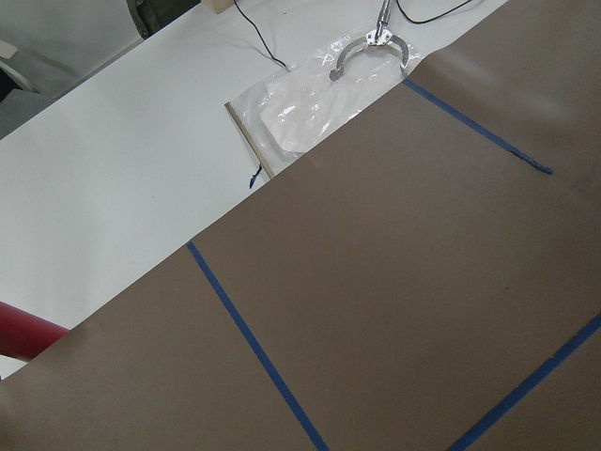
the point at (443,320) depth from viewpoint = 47.5 cm
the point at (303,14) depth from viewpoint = 97.7 cm
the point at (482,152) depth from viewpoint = 56.5 cm
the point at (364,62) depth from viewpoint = 84.6 cm
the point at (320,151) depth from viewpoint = 63.6 cm
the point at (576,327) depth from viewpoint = 43.8 cm
